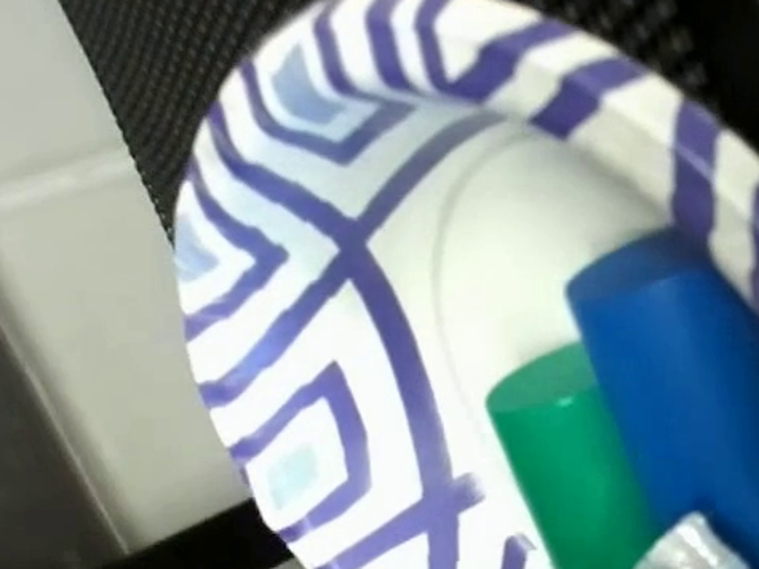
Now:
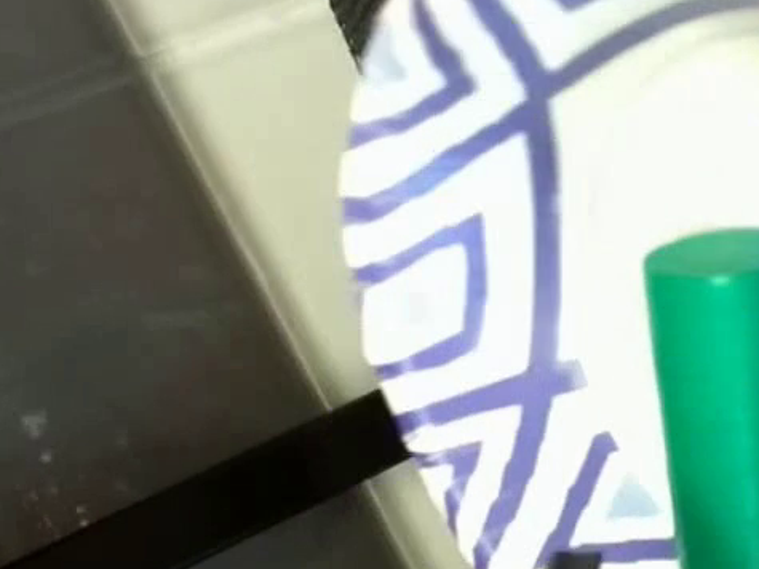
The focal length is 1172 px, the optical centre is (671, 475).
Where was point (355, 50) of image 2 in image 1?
[164, 224]
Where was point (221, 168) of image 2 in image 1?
[19, 318]
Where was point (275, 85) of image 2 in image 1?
[77, 239]
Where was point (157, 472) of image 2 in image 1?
out of view
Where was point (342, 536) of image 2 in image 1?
out of view
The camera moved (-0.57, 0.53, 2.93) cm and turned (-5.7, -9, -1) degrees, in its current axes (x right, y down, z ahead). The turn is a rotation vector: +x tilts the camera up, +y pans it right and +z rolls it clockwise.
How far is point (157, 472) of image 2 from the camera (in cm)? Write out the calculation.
Same point in image 1: out of view, so can't triangulate
Depth ≈ 38.3 cm
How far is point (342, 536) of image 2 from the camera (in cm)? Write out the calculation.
Same point in image 1: out of view, so can't triangulate
Depth ≈ 40.4 cm
